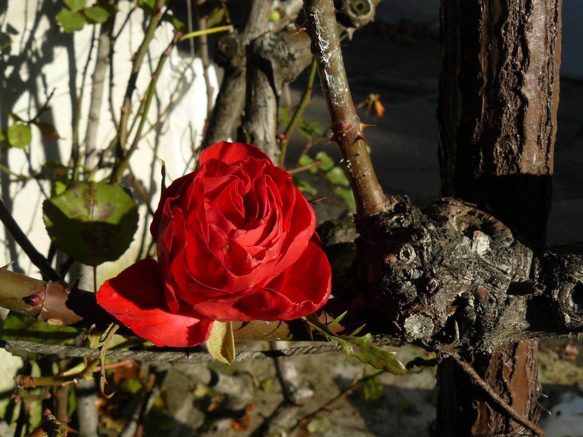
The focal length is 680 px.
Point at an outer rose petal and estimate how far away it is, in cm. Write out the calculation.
Location: (279, 292)
Endpoints: (204, 316), (330, 273)
Apparent size = √((330 - 204)² + (316 - 273)²) = 133 px
Physical size ≈ 4.4 cm
Distance from the camera = focal length · physical size / apparent size = 680 · 4.4 / 133 = 22.5 cm
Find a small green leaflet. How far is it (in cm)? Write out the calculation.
Location: (360, 347)
Endpoints: (305, 317), (405, 372)
Apparent size = √((405 - 305)² + (372 - 317)²) = 114 px
Physical size ≈ 4.2 cm
Distance from the camera = focal length · physical size / apparent size = 680 · 4.2 / 114 = 25.1 cm
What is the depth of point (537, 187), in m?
0.30
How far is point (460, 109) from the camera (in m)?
0.30
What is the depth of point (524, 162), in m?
0.29
